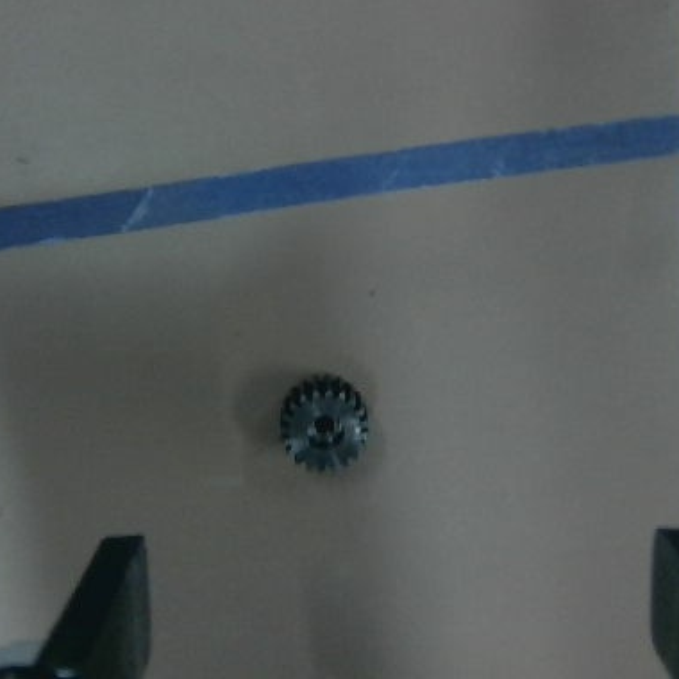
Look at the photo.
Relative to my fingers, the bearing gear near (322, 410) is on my left.
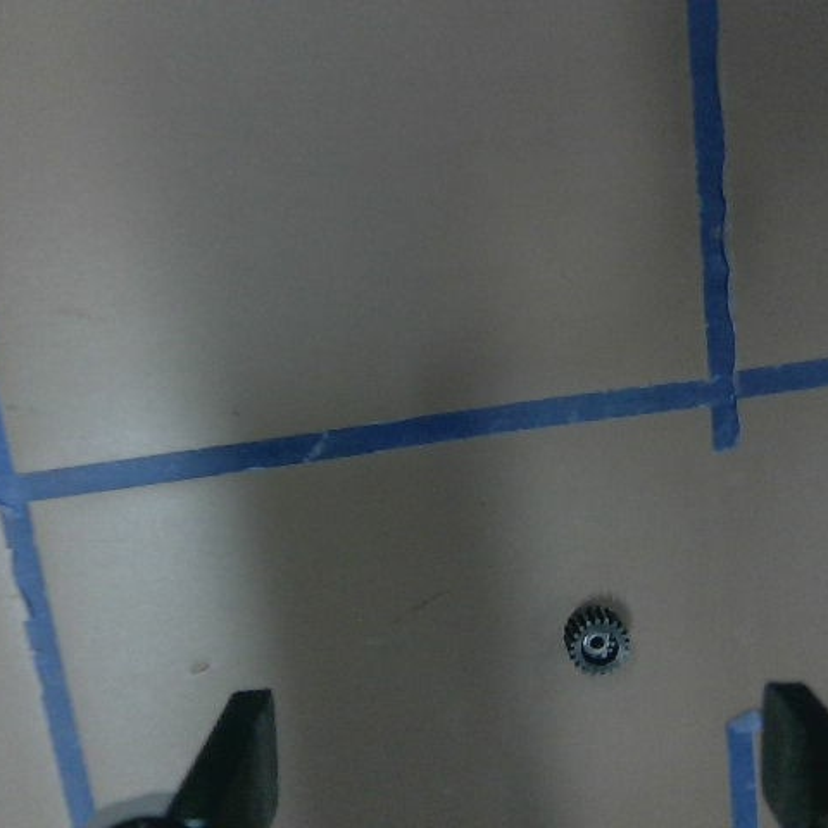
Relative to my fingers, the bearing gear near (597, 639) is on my right.
